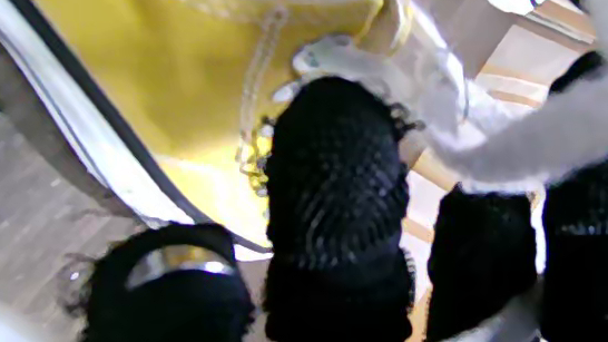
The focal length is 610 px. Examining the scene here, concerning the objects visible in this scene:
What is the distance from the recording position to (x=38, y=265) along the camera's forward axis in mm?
191

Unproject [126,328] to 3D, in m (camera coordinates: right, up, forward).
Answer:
(-0.025, -0.023, 0.096)

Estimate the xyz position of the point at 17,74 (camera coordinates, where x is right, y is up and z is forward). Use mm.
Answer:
(-64, 22, 151)

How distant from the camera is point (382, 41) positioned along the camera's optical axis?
4.15 inches

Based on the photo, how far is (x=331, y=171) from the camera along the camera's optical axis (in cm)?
8.4

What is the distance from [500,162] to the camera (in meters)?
0.093

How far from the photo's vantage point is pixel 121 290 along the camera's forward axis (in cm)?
9.6

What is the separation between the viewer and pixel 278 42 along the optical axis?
0.345ft

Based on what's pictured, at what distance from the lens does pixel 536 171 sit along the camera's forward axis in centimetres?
8.9

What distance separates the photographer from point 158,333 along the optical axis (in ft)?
0.307

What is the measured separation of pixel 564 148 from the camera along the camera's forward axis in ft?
0.279
